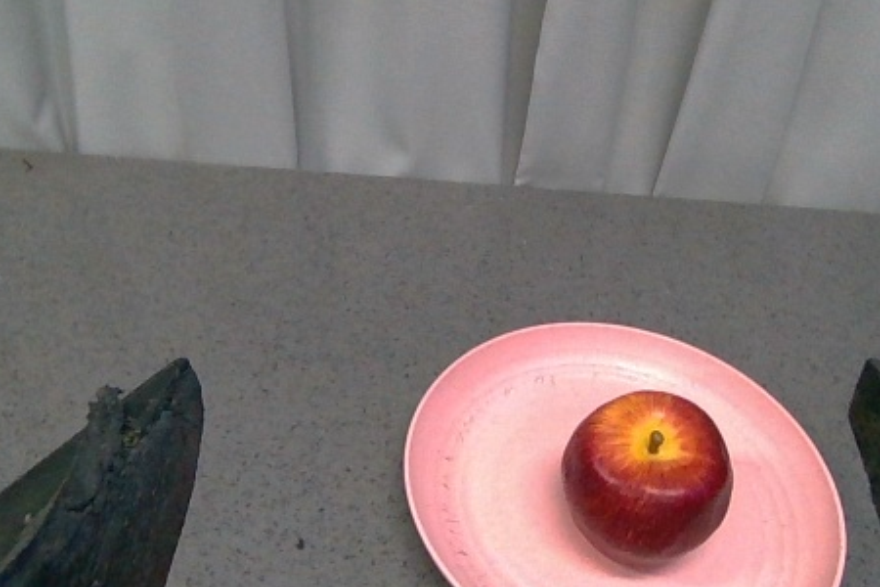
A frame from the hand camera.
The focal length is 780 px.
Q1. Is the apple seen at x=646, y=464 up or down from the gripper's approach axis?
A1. down

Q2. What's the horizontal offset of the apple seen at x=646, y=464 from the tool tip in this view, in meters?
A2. right 0.082 meters

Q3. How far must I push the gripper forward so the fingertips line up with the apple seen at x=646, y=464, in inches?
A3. 7.0 inches

